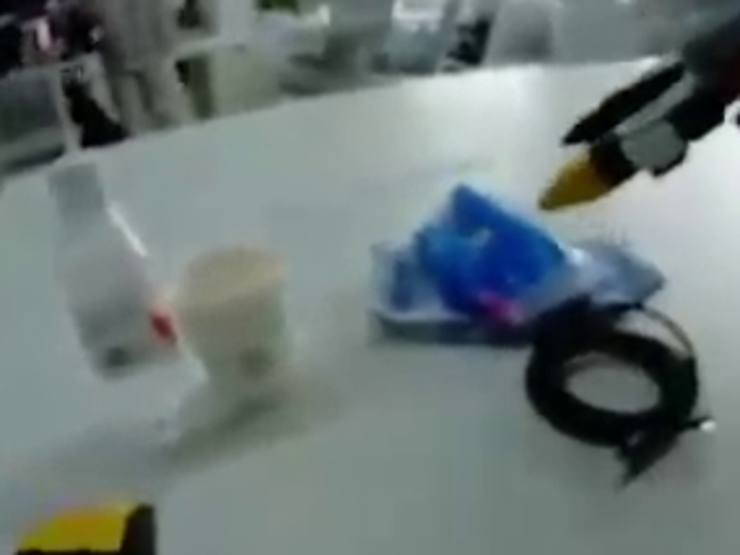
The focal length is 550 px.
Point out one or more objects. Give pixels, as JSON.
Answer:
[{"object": "black coiled cable", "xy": [616, 374]}]

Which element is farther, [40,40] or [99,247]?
[40,40]

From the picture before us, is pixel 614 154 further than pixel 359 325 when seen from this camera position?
No

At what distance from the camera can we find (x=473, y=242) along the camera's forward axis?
416mm

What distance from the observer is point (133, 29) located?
7.521 feet

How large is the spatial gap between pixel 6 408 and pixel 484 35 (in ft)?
8.27

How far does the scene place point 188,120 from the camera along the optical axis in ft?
9.00

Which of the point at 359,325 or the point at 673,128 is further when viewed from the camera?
the point at 359,325

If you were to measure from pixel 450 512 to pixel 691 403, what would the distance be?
15.7 cm

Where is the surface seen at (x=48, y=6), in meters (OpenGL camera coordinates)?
(-1.867, 1.481, -2.438)

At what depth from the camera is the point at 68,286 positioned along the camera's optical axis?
0.26 meters

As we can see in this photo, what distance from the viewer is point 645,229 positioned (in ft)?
1.65

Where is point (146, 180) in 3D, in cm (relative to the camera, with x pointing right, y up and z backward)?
(-34.7, 14.7, -79.3)

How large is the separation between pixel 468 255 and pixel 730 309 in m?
0.22

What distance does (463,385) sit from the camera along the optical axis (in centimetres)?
34.1

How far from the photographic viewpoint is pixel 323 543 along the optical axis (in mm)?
251

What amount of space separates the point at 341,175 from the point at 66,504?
527mm

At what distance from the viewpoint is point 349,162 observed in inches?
29.66
